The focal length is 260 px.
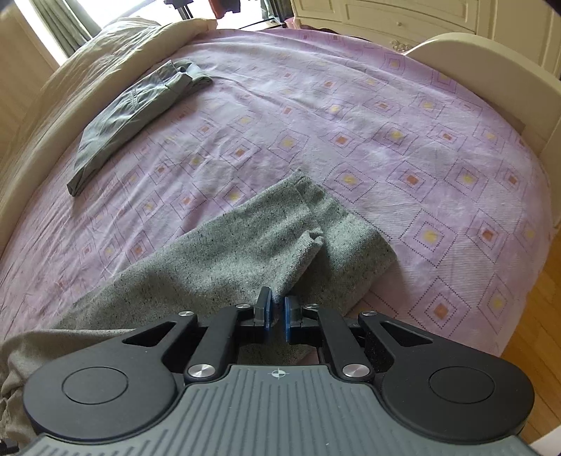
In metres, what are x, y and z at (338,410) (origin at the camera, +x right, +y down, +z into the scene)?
(0.012, 0.036, 0.044)

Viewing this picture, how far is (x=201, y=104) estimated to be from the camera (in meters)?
0.38

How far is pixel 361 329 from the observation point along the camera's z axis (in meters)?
0.08

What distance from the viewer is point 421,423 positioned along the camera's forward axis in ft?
0.12

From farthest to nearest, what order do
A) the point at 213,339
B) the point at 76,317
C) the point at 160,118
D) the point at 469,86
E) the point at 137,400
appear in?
1. the point at 160,118
2. the point at 469,86
3. the point at 76,317
4. the point at 213,339
5. the point at 137,400

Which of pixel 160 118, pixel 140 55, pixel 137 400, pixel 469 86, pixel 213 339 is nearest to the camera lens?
pixel 137 400

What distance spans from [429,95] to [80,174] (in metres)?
0.57

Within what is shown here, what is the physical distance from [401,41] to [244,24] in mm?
1661

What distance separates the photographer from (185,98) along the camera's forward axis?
1.332 ft

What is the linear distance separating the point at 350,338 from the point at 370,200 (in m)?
0.17

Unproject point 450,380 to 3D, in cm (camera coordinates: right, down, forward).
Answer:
(4.2, 3.6, 4.6)

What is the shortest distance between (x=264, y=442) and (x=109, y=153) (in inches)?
19.68

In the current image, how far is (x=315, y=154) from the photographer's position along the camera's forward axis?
25.7cm

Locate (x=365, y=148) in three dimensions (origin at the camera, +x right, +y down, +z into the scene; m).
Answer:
(0.088, -0.087, 0.244)

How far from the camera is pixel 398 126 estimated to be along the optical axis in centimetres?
24.7

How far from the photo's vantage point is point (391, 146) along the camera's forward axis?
237 mm

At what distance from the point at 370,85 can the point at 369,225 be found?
9.27 inches

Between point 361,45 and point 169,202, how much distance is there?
0.39 m

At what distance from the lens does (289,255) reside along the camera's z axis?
176 mm

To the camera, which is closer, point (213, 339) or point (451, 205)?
point (213, 339)

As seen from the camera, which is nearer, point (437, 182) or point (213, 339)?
point (213, 339)

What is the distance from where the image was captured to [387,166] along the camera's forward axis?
0.23m

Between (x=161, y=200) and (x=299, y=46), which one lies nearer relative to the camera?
(x=161, y=200)
